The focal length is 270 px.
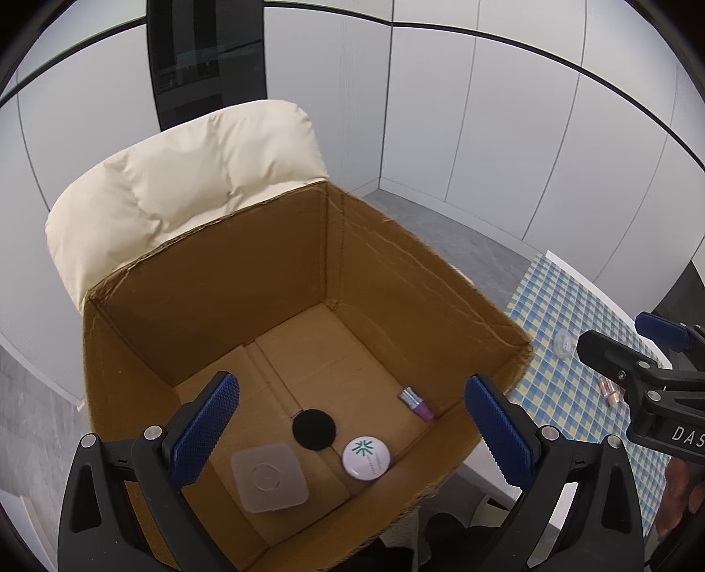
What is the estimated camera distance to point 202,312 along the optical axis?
285 millimetres

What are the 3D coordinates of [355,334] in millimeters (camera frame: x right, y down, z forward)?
(7, 56, 408)

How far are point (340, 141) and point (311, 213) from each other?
1.00 meters

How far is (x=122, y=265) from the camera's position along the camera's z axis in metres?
0.30

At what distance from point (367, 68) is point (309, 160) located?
947mm

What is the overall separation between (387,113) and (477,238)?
32.41 inches

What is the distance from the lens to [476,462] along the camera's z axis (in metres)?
0.25

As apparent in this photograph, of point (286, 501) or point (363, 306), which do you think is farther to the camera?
point (363, 306)

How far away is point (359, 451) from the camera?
0.28 metres

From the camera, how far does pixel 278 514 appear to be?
0.23 meters

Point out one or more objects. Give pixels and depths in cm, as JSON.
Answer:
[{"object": "frosted square lid", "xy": [269, 477], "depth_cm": 24.5}, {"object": "black disc", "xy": [314, 429], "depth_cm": 30.2}, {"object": "small pink-and-silver tube", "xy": [417, 403], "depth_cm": 33.2}, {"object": "white round tin", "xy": [366, 458], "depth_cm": 27.5}, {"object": "open cardboard box", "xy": [211, 281], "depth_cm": 26.9}]

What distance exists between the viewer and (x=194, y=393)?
0.32 meters

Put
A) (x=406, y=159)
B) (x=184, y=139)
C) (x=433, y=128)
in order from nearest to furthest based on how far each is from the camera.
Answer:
1. (x=184, y=139)
2. (x=433, y=128)
3. (x=406, y=159)

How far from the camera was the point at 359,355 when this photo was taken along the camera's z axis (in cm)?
38.8

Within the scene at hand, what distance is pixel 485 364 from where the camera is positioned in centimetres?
21.9

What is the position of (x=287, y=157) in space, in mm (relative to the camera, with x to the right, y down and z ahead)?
(-108, -238, 406)

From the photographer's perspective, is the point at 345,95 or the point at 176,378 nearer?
the point at 176,378

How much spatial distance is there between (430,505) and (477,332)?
698 mm
